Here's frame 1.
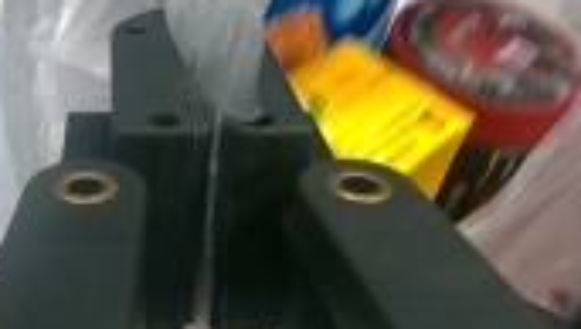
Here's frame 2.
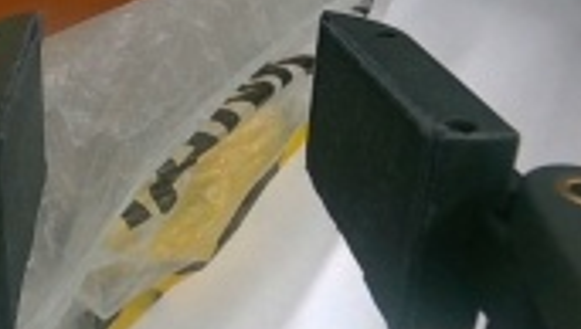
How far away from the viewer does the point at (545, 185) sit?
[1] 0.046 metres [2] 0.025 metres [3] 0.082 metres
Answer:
3
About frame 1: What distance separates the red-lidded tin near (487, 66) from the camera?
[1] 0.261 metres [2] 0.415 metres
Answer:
1
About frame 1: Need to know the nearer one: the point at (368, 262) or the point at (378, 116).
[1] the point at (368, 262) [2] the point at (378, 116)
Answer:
1
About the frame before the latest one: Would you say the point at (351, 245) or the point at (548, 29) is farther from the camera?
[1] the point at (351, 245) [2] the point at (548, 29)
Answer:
2
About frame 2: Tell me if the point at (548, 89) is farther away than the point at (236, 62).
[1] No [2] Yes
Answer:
2
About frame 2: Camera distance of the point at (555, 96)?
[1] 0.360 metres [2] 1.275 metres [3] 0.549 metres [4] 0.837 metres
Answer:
1
